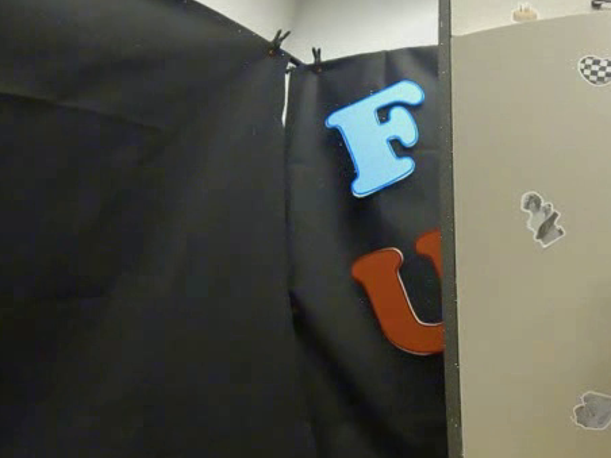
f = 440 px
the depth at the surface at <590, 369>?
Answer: 33.6 cm.
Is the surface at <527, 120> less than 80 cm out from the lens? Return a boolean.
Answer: True
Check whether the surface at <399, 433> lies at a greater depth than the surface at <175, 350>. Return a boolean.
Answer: True
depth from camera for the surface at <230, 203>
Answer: 99.3 cm.
